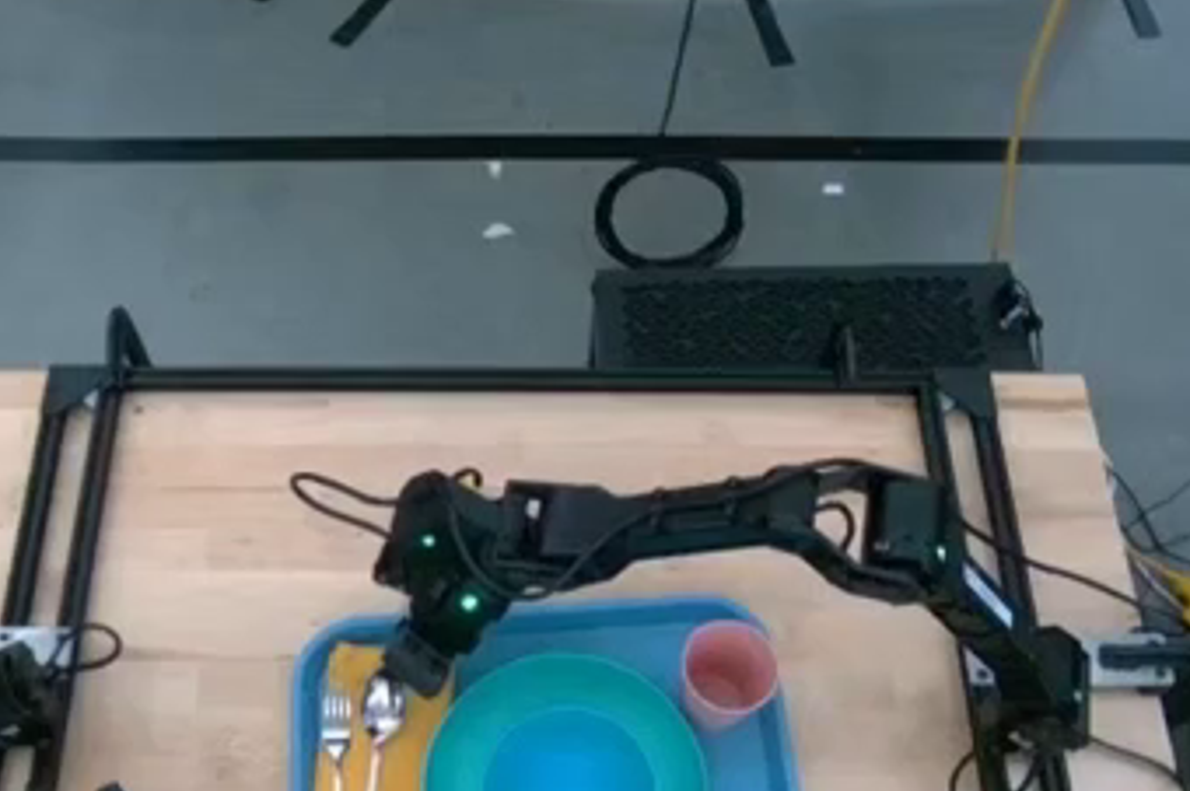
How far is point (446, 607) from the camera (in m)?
0.940
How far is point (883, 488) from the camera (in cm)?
77.4
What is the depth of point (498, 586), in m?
0.919
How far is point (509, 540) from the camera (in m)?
0.872
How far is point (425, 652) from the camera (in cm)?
90.6
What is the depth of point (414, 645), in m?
0.902
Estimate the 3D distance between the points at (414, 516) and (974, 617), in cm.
42.6
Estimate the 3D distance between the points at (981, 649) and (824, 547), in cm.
20.6
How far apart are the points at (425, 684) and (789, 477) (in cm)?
33.1
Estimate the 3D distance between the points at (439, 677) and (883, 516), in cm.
36.2
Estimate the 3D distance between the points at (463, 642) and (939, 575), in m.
0.392
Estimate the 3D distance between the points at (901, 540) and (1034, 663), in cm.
22.1
